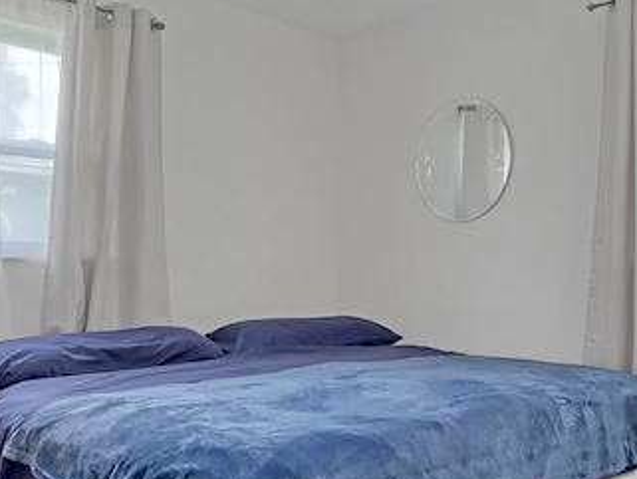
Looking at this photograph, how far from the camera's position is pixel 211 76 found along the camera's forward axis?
155 inches

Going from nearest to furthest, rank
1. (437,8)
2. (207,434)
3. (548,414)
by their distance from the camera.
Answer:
(207,434) < (548,414) < (437,8)

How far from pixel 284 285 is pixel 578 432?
2292 millimetres

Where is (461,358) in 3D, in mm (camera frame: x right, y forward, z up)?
(624, 3048, -521)

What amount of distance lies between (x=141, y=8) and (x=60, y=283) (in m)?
1.32

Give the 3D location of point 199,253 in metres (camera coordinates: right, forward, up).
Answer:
(-0.60, 3.84, -0.08)

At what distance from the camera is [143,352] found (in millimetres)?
2847

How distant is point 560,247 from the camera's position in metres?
3.19

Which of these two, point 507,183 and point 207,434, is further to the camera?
point 507,183

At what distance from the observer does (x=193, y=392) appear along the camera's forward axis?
2.17 meters

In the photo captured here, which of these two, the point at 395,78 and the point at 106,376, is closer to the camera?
the point at 106,376

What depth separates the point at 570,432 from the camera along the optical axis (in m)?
2.11

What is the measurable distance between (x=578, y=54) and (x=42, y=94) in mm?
2360

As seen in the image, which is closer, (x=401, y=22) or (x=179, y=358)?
(x=179, y=358)

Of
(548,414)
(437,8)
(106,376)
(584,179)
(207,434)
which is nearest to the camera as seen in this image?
(207,434)

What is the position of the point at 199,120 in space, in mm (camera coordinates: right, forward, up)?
(-595, 3868, 611)

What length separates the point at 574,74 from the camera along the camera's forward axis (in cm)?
318

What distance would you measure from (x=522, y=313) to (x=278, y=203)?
5.11 feet

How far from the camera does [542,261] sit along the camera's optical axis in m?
3.27

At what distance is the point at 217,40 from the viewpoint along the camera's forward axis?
13.0ft

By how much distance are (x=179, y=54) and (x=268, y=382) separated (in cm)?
209

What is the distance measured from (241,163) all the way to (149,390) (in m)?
2.01

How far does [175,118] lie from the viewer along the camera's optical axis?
378 cm
